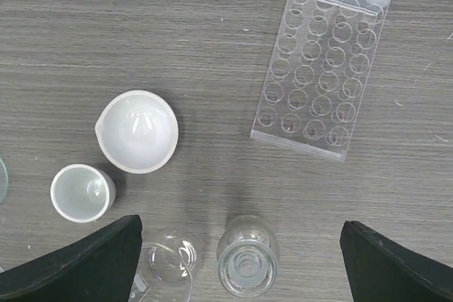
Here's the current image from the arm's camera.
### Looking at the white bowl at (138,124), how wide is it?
6.5 centimeters

